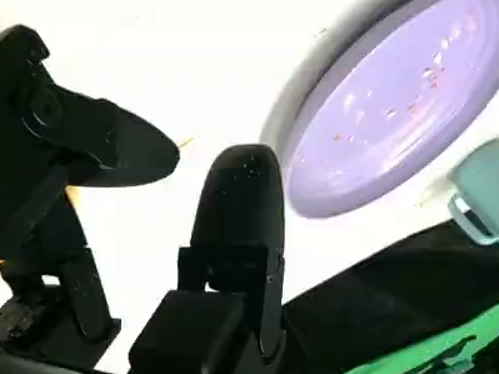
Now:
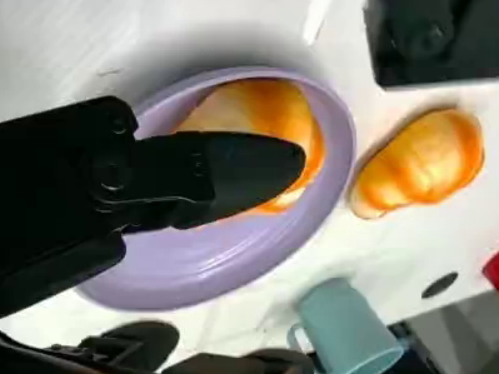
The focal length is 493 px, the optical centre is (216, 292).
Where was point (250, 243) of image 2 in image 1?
[420, 134]
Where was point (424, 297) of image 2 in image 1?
out of view
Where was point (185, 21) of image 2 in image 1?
out of view
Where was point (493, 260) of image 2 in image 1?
out of view
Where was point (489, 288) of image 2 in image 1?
out of view
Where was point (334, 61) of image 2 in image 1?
out of view
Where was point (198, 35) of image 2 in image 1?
out of view
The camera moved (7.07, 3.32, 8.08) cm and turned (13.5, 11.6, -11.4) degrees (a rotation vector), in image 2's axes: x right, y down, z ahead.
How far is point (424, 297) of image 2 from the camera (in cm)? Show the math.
Same point in image 1: out of view, so can't triangulate
Estimated depth: about 65.6 cm
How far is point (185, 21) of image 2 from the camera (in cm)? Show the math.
Same point in image 1: out of view, so can't triangulate
Estimated depth: about 22.1 cm
